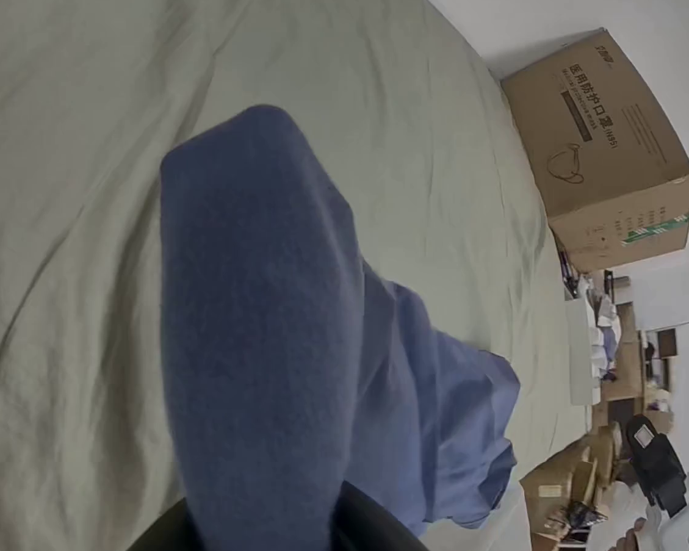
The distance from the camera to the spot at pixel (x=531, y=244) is 65.9 centimeters.
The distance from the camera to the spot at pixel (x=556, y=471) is 124.6 centimeters.
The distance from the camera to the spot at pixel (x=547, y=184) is 92.8 centimeters.
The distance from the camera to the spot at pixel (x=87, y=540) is 9.9 centimeters.
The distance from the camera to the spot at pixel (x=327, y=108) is 29.3 centimeters.
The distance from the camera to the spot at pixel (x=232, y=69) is 22.9 centimeters.
